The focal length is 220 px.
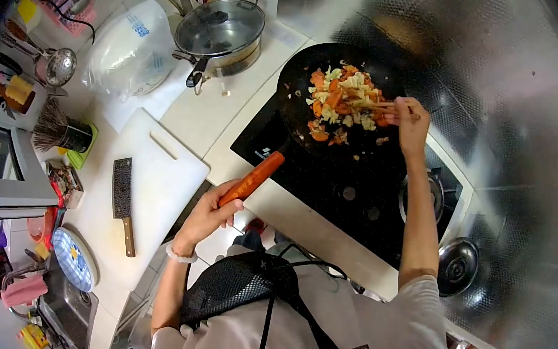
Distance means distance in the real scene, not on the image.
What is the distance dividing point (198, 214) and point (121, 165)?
15.86 inches

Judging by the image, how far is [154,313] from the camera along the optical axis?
29.1 centimetres

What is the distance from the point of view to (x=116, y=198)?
508 millimetres

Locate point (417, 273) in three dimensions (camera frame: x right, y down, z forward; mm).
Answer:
(239, 168, 290)

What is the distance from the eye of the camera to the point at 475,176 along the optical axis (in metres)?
0.620

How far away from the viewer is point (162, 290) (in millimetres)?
298

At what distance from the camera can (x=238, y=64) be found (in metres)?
0.548

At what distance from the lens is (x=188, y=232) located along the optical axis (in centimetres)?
32.4

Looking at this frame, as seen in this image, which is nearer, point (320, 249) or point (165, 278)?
point (165, 278)

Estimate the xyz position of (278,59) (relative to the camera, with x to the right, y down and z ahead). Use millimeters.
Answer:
(-6, -357, 604)

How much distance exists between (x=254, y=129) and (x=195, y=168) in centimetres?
18.7

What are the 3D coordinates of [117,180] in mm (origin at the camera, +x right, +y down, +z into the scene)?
(-485, 9, 518)

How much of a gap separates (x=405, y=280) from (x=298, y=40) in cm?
72.2

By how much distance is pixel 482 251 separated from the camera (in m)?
0.424

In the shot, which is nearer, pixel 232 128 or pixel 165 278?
pixel 165 278

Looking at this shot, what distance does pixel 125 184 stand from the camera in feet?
1.698

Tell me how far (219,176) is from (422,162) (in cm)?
47.2

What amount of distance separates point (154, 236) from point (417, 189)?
635 millimetres

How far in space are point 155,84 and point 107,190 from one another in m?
0.347

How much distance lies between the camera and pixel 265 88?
582 millimetres
